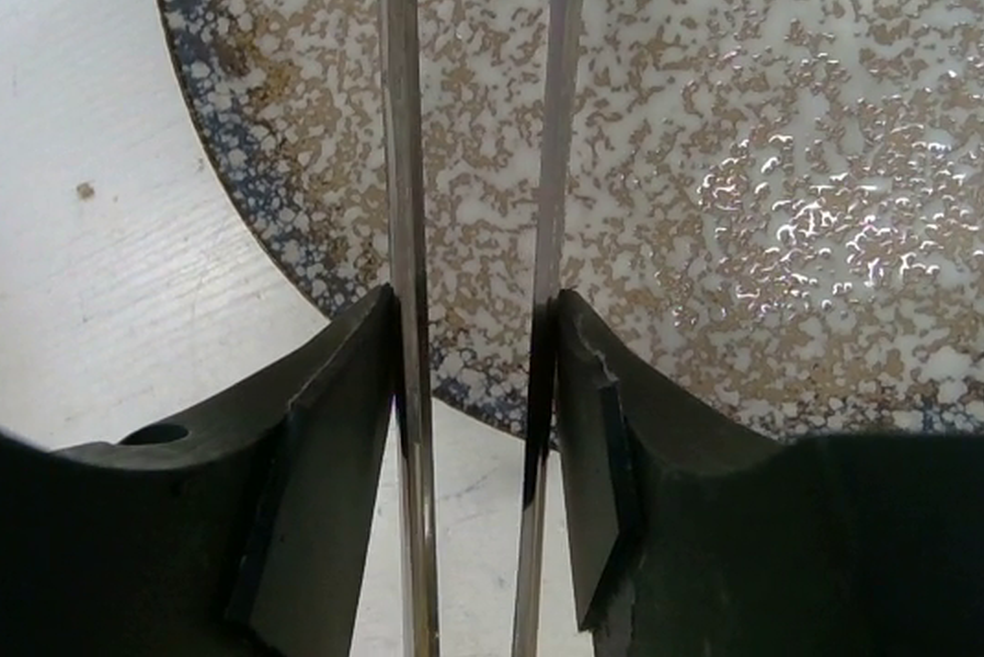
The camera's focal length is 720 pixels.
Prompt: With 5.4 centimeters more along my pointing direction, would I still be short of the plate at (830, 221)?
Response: nope

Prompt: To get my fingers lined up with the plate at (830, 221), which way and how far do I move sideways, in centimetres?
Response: 8.4 right

